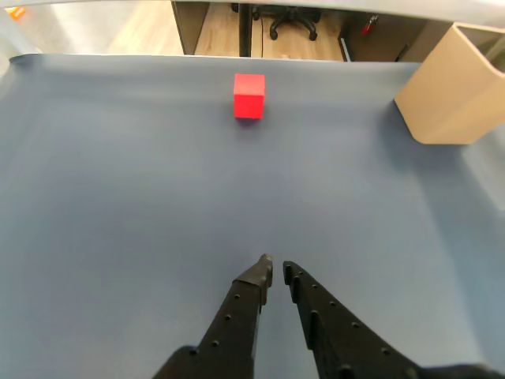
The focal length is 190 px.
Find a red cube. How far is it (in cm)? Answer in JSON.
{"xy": [249, 84], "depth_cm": 21.9}
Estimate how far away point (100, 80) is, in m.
0.258
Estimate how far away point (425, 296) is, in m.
0.172
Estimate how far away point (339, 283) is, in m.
0.174
